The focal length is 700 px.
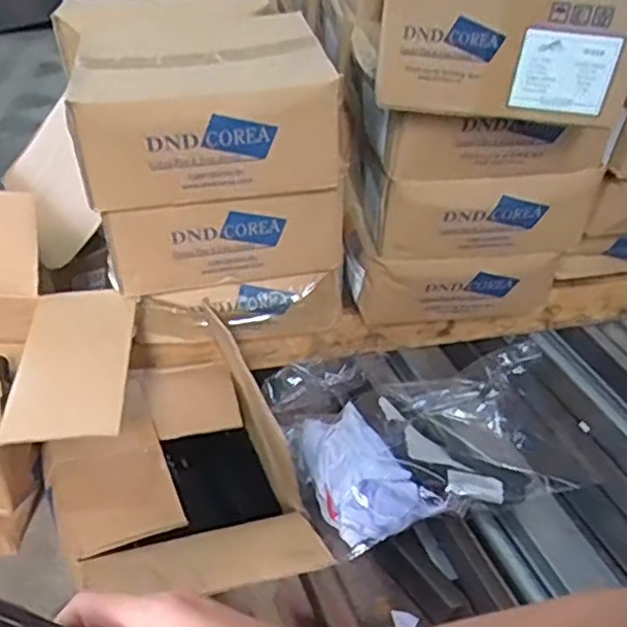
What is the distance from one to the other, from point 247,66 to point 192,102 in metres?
0.12

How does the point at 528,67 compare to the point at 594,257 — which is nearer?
the point at 528,67

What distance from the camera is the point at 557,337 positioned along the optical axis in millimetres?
1276

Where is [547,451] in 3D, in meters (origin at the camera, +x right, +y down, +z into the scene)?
(0.331, 0.197, 0.993)

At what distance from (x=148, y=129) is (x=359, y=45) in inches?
14.09

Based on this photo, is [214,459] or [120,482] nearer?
[120,482]

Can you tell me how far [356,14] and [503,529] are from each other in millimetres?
762

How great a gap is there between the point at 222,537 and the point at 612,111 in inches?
26.12

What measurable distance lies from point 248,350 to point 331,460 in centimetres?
26.3

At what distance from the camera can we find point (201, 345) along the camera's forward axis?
1.05 meters

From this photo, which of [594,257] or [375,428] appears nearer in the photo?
[375,428]

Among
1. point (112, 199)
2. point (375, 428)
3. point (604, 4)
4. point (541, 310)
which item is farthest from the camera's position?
point (541, 310)

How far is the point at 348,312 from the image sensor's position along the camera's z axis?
3.659 ft

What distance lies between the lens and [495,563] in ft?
3.07

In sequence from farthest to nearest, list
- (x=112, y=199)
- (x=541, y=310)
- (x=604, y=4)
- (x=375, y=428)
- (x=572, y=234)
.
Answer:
(x=541, y=310) > (x=572, y=234) > (x=375, y=428) > (x=112, y=199) > (x=604, y=4)

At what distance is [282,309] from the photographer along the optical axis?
1013mm

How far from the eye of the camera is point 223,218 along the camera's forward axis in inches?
35.62

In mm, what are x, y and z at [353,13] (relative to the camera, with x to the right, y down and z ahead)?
(57, -434, 1077)

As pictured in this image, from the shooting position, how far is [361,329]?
114.7 cm

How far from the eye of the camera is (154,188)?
2.794 ft

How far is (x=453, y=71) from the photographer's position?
0.80m

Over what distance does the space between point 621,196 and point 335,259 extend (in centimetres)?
44.3

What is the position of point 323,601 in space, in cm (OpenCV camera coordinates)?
(1.3, 37.2, 87.5)
